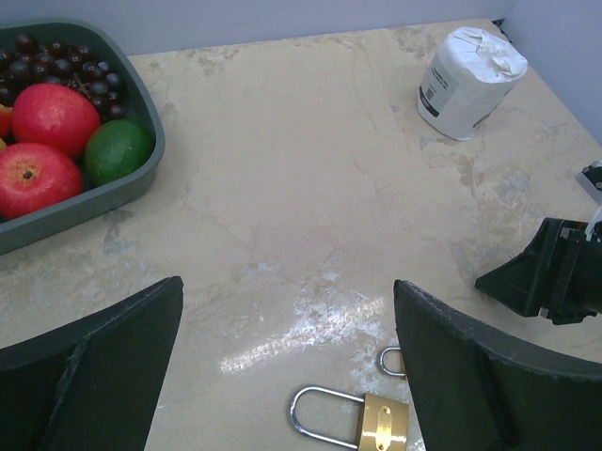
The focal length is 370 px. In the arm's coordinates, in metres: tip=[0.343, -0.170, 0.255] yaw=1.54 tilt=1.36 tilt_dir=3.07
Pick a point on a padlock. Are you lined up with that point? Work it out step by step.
Padlock: pixel (383, 417)
Where the gripper would land, going straight down: (256, 373)
Gap right in the image: about 0.121 m
Gap up in the image: about -0.038 m
Image right, in the arm's axes = (cos(yaw), sin(yaw)) = (cos(1.54), sin(1.54)) = (0.031, 1.000)
Image up, in the arm's axes = (-sin(yaw), cos(yaw)) = (-1.000, 0.031)
Move = gap right * image right + gap up * image up = 0.121 * (0.031, 1.000) + (-0.038) * (-1.000, 0.031) = (0.042, 0.120) m
Goal = tip + move = (0.343, -0.170) + (0.042, 0.120) = (0.385, -0.050) m
Distance to move = sqrt(0.042^2 + 0.120^2) = 0.127 m
Lined up (within 0.02 m)? 0.127 >= 0.02, so no
